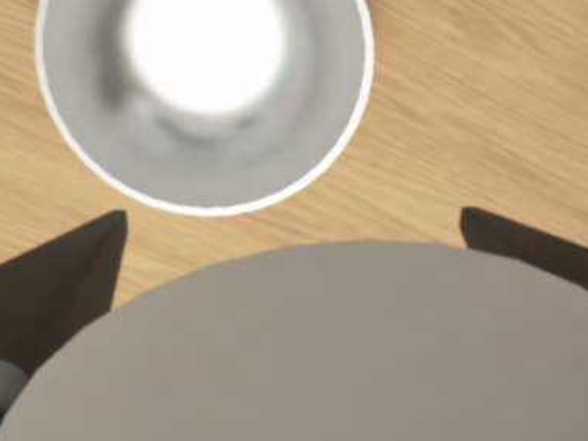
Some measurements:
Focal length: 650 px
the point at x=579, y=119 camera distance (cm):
33.7
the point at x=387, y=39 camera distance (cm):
31.2
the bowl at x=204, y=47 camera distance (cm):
30.4
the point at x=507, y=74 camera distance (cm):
32.4
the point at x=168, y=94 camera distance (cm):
31.3
